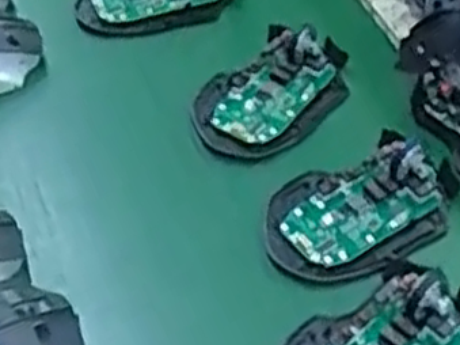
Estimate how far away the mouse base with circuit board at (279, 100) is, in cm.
57.8
